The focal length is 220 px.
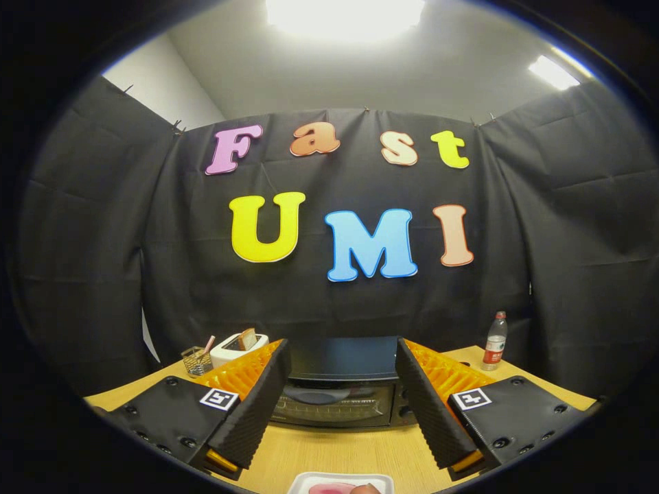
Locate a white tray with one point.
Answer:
(340, 483)

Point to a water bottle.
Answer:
[495,341]

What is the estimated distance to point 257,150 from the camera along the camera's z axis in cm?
88.3

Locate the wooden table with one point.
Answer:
(342, 453)

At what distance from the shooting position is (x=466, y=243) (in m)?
0.771

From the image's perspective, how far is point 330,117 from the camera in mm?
923

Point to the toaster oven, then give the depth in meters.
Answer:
(339, 387), 0.279 meters

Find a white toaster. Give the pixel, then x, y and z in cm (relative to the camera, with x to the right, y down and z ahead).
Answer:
(231, 346), at (-27.4, 30.6, 50.2)

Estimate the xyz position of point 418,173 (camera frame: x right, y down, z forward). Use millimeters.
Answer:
(373, -365, 841)

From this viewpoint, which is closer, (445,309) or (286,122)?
(445,309)

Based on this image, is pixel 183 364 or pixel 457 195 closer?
pixel 183 364

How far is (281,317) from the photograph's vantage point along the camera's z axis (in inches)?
29.22

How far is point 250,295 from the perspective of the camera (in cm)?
75.7

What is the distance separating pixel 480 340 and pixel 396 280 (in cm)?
51.1

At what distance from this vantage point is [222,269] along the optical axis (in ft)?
2.535

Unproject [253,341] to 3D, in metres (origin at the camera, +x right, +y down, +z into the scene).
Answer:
(-0.225, 0.309, 0.557)

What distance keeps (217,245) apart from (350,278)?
530mm

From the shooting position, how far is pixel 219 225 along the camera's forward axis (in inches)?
31.78

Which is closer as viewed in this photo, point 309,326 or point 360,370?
point 360,370

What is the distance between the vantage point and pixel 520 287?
640 mm

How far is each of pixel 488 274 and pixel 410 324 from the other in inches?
16.01

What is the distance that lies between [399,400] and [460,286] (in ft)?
2.083
